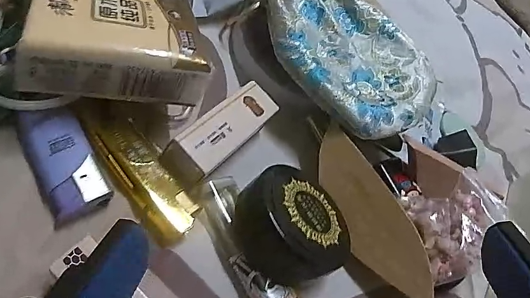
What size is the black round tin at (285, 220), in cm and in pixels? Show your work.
Actual size ≈ 4.4 cm
Edges: (261, 173), (314, 278)
Size in the image = √((314 - 261)² + (278 - 173)²) = 118 px
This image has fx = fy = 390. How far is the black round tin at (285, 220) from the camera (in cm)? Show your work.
Depth = focal length × actual size / size in the image = 390 × 4.4 / 118 = 14.5 cm
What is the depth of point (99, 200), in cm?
12.0
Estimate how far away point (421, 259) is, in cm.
15.8
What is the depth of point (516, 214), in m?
0.253
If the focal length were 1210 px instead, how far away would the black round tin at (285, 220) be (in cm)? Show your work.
Depth = focal length × actual size / size in the image = 1210 × 4.4 / 118 = 45.1 cm
